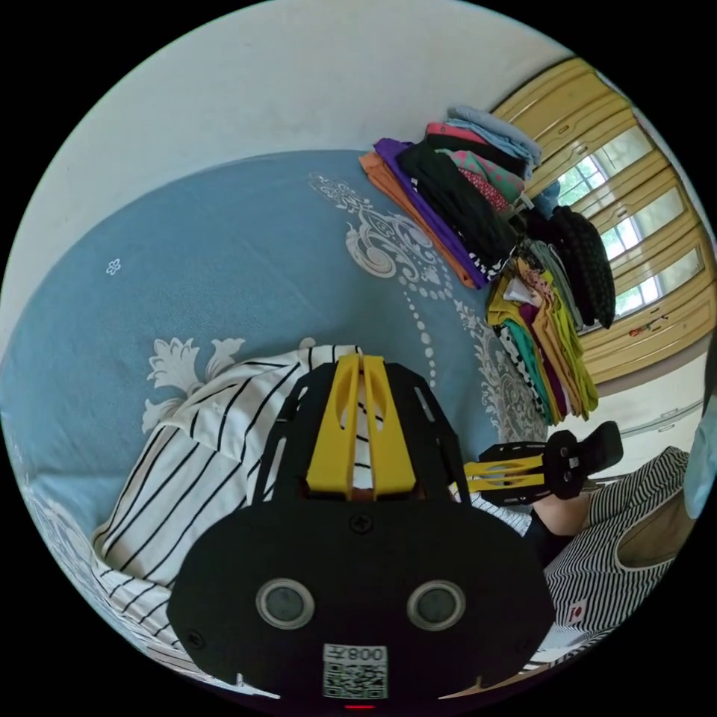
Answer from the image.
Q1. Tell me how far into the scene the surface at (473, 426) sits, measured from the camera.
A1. Depth: 40.4cm.

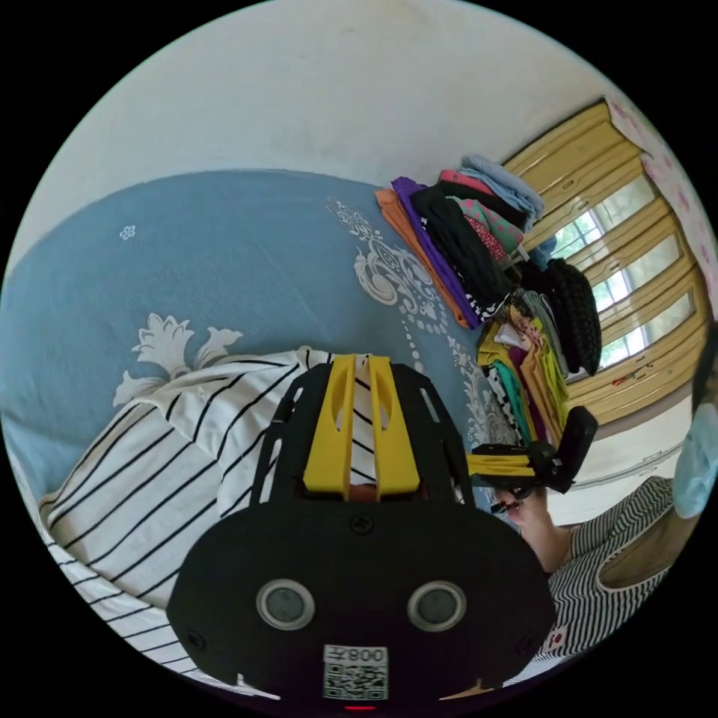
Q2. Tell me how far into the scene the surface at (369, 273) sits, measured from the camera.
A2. Depth: 42.8cm.

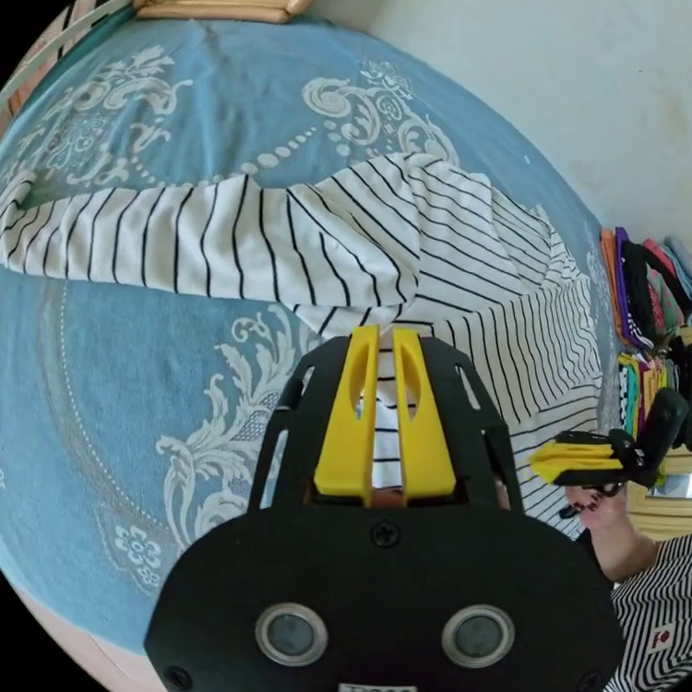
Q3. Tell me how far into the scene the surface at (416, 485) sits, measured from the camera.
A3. Depth: 6.1cm.

